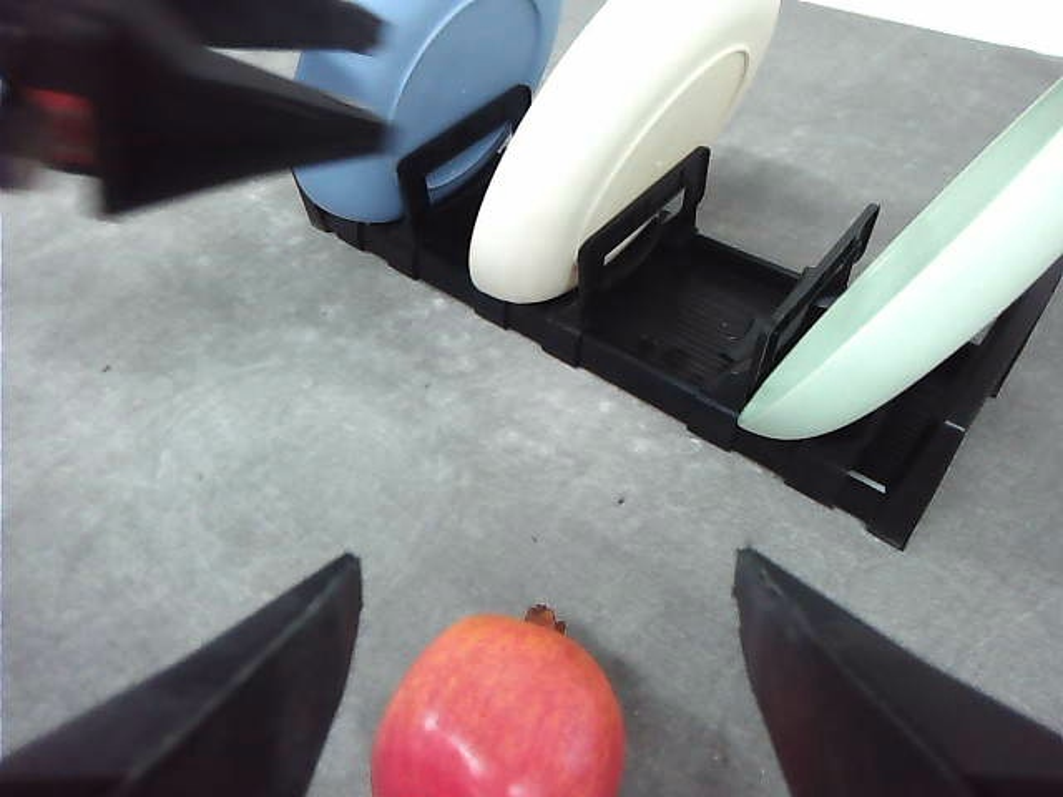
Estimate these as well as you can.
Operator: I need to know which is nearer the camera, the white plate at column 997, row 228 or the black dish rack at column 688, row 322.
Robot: The white plate.
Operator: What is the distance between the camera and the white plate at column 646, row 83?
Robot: 27.5 centimeters.
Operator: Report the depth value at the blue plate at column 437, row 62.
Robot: 36.5 centimeters.
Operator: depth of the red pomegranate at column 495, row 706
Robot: 21.4 centimeters.
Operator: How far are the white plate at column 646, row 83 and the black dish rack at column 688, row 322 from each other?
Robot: 15.4 centimeters.
